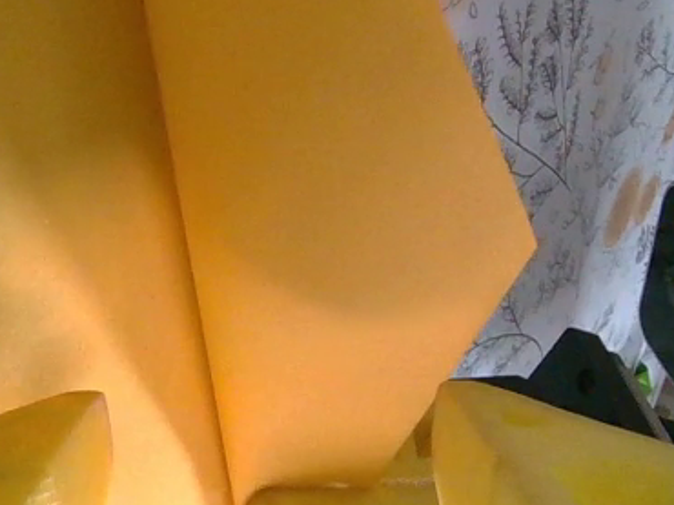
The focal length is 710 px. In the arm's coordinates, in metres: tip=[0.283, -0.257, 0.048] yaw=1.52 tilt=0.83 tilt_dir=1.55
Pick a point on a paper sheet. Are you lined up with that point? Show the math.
Paper sheet: pixel (336, 360)
Going straight down, the gripper lands at: (134, 329)
Error right in the image ≈ 0.025 m
Error up in the image ≈ -0.010 m
Image right, in the arm's axes = (cos(yaw), sin(yaw)) = (cos(1.52), sin(1.52)) = (0.051, 0.999)
Image up, in the arm's axes = (-sin(yaw), cos(yaw)) = (-0.999, 0.051)
Move = error right × image right + error up × image up = 0.025 × (0.051, 0.999) + (-0.010) × (-0.999, 0.051) = (0.011, 0.024) m
Goal = tip + move = (0.283, -0.257) + (0.011, 0.024) = (0.294, -0.233) m
Length of the move = √(0.011² + 0.024²) = 0.026 m
Lined up (within 0.02 m)? 0.026 ≥ 0.02, so no
